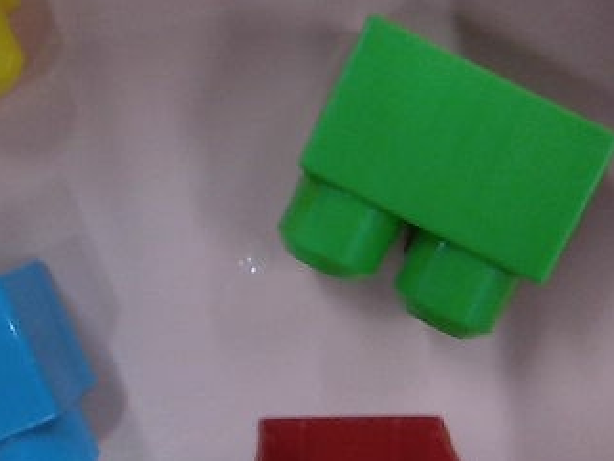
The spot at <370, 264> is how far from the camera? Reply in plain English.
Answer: It's 21.4 cm away.
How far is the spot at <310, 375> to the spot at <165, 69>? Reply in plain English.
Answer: Straight line: 9.2 cm.
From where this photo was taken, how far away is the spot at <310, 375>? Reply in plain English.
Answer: 24.2 cm.
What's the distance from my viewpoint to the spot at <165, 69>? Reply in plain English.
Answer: Maybe 23.6 cm.
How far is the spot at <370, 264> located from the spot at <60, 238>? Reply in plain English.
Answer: roughly 8.8 cm
